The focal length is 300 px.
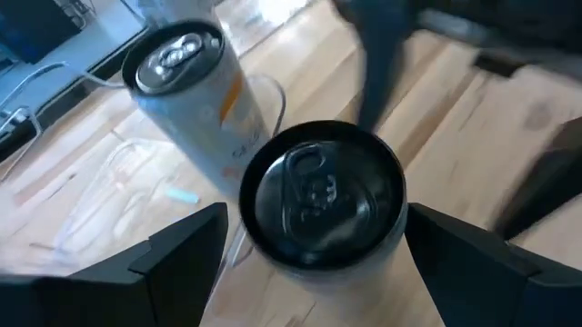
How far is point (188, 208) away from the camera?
285mm

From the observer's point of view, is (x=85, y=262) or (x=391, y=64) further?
(x=85, y=262)

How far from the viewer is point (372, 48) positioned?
0.421 feet

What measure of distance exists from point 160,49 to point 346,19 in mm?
103

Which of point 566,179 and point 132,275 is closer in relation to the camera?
point 132,275

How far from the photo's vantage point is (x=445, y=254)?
8.3 cm

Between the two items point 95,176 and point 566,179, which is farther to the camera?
point 95,176

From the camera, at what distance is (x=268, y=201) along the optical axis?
9.8 cm

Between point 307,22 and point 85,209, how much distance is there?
13.67 inches

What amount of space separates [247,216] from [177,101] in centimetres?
6.9

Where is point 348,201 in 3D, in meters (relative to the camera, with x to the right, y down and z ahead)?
(0.017, 0.011, 0.092)

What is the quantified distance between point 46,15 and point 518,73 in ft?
9.44

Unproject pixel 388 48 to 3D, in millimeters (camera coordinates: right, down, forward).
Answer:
(41, -50, 125)

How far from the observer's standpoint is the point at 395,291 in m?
0.21

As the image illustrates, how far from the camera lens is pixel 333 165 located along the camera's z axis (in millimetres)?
98

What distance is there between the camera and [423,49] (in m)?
0.32

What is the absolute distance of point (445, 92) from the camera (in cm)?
28.8
